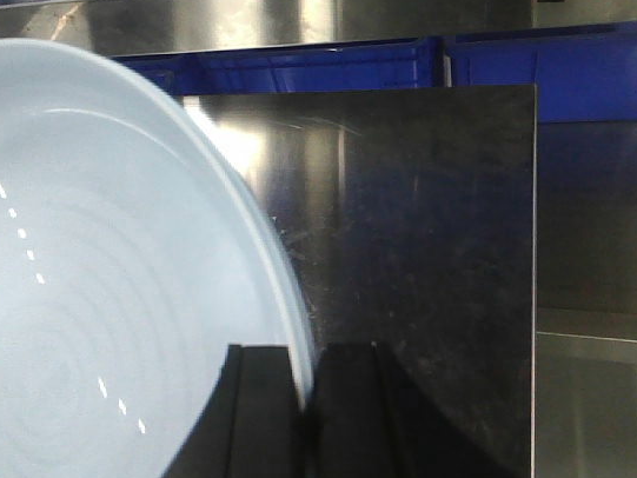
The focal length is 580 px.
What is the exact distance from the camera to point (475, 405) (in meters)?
0.310

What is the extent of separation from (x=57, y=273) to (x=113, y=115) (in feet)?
0.182

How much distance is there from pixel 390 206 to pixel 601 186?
25.25 inches

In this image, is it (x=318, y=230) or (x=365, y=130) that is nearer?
(x=318, y=230)

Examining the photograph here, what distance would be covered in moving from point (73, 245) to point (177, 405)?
0.057 meters

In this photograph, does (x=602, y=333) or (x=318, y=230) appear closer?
(x=318, y=230)

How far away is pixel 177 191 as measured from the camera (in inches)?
5.86

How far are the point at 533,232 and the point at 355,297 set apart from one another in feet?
0.398

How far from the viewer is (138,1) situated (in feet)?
1.606

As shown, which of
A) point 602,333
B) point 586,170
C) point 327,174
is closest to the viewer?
point 327,174

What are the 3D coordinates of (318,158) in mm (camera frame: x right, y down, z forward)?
(0, -65, 469)

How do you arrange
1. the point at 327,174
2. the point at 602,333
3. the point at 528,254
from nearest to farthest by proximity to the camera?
the point at 528,254 < the point at 327,174 < the point at 602,333

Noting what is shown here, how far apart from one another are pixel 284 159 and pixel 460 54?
23.71 inches

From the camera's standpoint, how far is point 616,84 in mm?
943

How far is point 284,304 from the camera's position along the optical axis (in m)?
0.109

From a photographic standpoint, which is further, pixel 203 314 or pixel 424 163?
pixel 424 163

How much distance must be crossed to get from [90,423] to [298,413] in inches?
3.91

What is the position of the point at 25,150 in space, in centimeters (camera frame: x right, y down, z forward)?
(-8.2, -2.5, 16.3)

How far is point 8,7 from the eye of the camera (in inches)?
22.45

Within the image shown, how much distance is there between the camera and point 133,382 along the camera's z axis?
166 mm

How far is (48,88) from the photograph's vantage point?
0.490 feet

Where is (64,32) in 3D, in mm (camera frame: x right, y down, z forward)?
(-229, -187, 523)

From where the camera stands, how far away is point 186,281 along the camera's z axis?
0.158 meters
